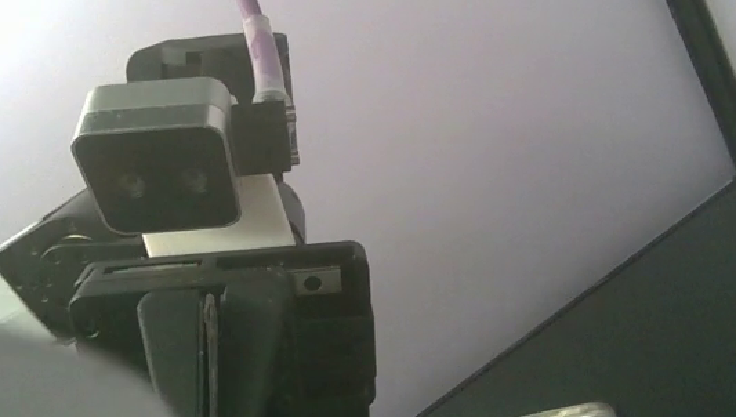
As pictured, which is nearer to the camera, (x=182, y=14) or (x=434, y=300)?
(x=182, y=14)

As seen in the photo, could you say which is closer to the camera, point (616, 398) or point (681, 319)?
point (616, 398)

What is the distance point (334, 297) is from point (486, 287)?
0.598 metres

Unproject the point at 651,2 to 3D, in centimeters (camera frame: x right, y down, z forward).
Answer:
(35.7, -26.2, 76.6)

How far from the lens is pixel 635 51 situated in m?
0.773

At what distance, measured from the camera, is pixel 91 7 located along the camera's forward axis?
0.589 meters

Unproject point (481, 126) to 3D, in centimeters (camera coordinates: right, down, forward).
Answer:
(13.7, -10.0, 73.5)

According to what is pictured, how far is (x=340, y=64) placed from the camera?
672 millimetres

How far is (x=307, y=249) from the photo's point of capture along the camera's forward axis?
0.210 metres

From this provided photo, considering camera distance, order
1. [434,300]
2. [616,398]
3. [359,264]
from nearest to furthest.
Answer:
1. [359,264]
2. [616,398]
3. [434,300]

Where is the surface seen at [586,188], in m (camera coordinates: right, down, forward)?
(0.282, -0.026, 0.792)

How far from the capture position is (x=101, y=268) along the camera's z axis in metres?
0.203

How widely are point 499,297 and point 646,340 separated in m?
0.202

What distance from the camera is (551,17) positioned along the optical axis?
0.732 meters

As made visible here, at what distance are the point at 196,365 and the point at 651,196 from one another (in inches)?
30.86

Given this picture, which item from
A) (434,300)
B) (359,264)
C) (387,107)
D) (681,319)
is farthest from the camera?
(434,300)

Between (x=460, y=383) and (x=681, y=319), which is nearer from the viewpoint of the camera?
(x=681, y=319)

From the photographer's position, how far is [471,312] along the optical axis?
2.560 feet

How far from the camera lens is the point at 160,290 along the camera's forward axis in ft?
0.602

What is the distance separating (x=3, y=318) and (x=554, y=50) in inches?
26.15

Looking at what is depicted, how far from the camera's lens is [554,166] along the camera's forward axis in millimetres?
773

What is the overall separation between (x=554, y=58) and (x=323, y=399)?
640 millimetres

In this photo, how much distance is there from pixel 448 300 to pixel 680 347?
26.5 cm
